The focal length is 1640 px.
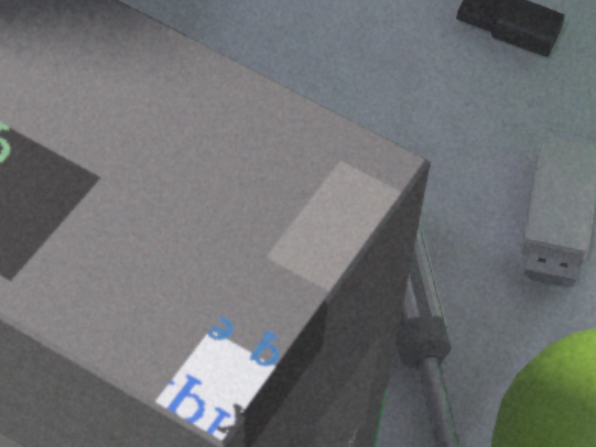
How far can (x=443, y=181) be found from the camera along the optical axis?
47.1 cm

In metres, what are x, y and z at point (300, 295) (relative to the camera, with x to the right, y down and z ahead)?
(0.000, 0.012, 0.262)

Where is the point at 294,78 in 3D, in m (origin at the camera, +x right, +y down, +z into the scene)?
(-0.001, -0.043, 0.490)

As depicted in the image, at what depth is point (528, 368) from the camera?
39.0cm

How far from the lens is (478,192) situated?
0.469 meters

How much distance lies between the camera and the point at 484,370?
43.6cm

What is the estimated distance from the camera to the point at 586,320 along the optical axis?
0.447 meters

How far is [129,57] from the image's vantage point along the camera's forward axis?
0.946ft

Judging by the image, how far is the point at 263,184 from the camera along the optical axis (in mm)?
274

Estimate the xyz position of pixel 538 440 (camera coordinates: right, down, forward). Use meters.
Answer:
(0.055, 0.050, 0.373)

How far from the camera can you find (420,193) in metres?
0.285

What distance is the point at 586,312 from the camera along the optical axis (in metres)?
0.448
